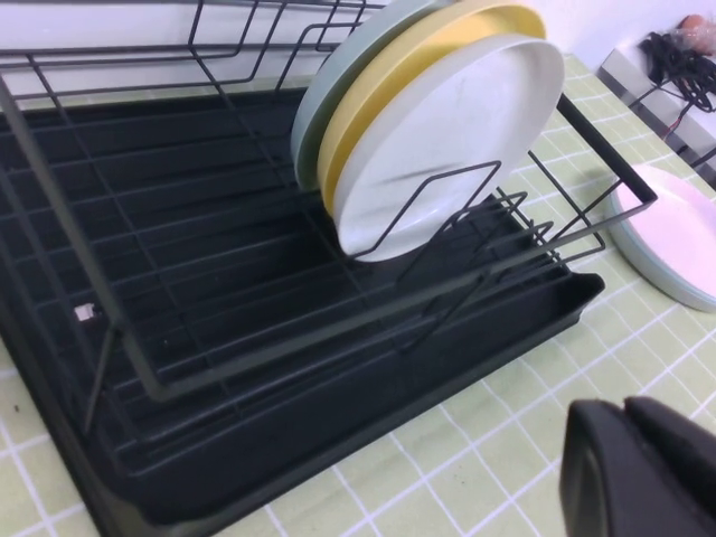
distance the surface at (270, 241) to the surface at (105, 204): 10.4 cm
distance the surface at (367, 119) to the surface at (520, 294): 20.8 cm
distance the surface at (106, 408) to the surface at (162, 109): 24.9 cm
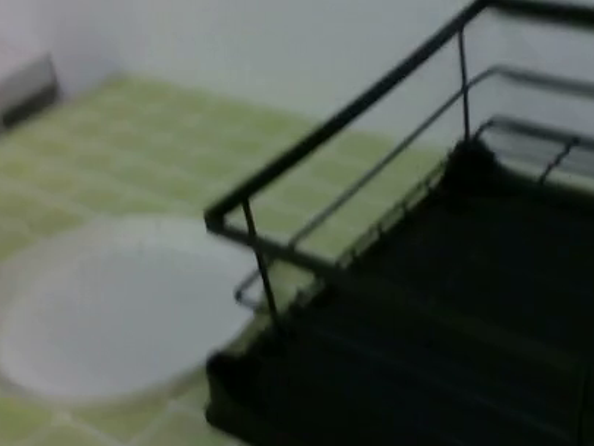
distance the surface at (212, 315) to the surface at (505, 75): 25.1 cm
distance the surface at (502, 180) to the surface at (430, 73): 9.1 cm
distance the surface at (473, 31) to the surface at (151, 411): 31.8 cm
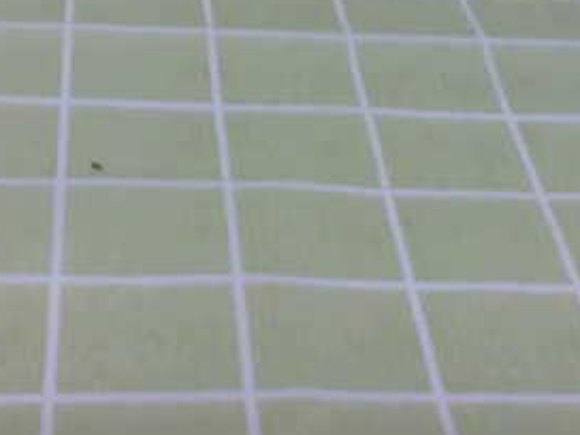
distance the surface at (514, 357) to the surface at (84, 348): 10.9 cm
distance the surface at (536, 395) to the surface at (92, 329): 11.1 cm
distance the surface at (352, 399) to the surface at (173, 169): 9.4 cm
